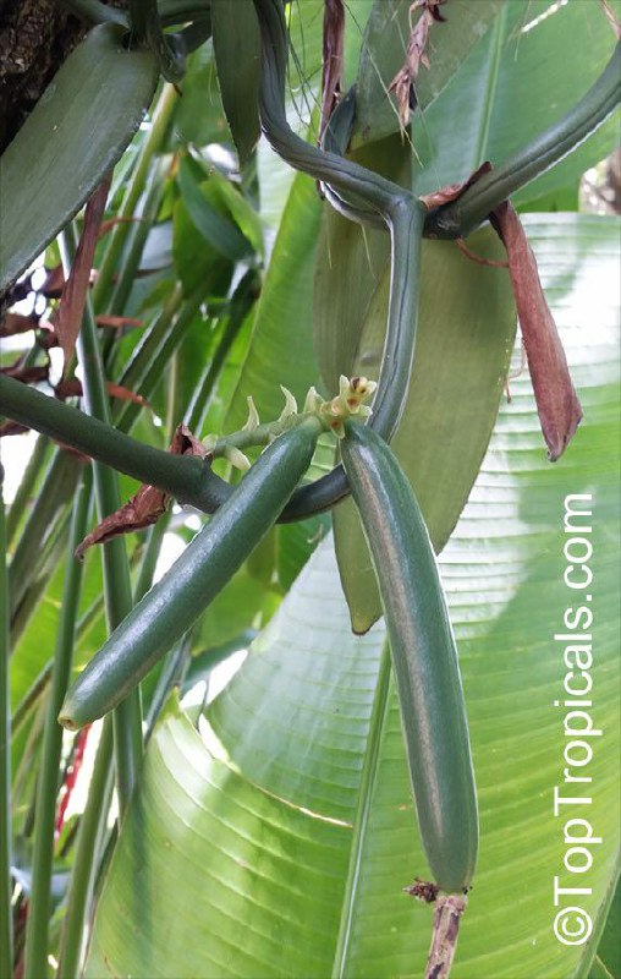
open gripper how much for the large green leaf @ [437, 397]? Use mm.
58
What depth does the camera see the brown dried bract @ [539, 338] at? Use mm.
501
How far is the brown dried bract @ [539, 338] to the plant stalk @ [109, 548]? Use mm.
299
How far does the camera sit from the plant stalk @ [109, 548]? Use mm.
733
how long is the brown dried bract @ [539, 338] actually, not in the image
Use mm.
84
